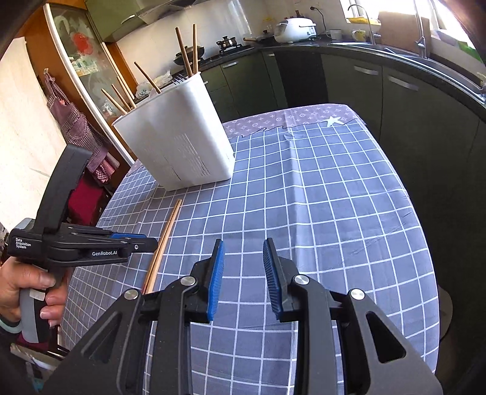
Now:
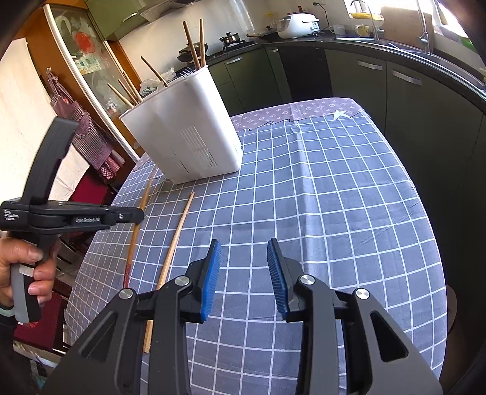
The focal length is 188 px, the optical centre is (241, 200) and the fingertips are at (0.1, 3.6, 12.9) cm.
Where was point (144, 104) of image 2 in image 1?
[136, 111]
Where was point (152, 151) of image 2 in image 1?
[144, 158]
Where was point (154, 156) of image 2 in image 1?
[147, 163]
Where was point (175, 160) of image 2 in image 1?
[167, 167]
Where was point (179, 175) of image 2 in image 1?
[172, 182]
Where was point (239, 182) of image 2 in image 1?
[230, 190]
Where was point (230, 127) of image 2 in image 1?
[222, 135]
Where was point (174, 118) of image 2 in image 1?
[166, 126]
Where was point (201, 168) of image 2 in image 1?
[193, 176]
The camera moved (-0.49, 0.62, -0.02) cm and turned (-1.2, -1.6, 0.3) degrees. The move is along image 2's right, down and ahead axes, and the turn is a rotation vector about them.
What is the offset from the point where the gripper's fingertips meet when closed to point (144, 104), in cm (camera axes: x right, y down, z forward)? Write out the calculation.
In image 1: (136, 111)
Lens distortion: too large to triangulate
Depth by eye ≈ 19.2 cm
Right of the camera ≈ -12.3 cm
Down from the camera ≈ -12.2 cm
From the fingertips = (right, down, depth) - fingertips = (-12.3, -12.2, 19.2) - (0.1, 3.6, 12.9) = (-12.4, -15.8, 6.3) cm
Would closing now pinch that exact spot? no
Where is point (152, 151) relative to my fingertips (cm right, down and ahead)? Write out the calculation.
In image 1: (144, 158)
Lens distortion: too large to triangulate
Depth by eye ≈ 26.0 cm
Right of the camera ≈ -13.7 cm
Down from the camera ≈ -7.6 cm
From the fingertips = (right, down, depth) - fingertips = (-13.7, -7.6, 26.0) - (0.1, 3.6, 12.9) = (-13.8, -11.2, 13.1) cm
Would closing now pinch that exact spot? no
